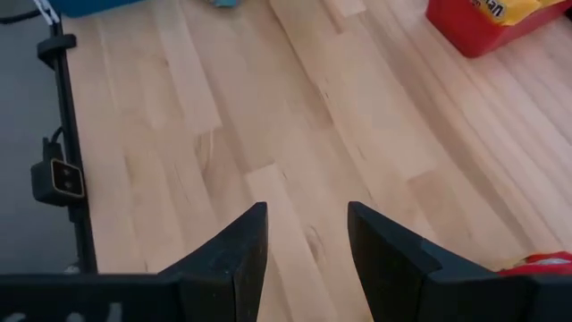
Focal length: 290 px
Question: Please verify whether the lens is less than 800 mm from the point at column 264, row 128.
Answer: yep

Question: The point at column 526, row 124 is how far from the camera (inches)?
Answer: 14.6 in.

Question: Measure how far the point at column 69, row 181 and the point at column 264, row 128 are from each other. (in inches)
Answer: The distance is about 9.8 in.

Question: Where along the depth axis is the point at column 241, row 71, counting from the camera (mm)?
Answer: Close to 429 mm.

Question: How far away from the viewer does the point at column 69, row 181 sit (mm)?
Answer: I'd estimate 351 mm.

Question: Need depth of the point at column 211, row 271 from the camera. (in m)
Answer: Depth: 0.058 m.

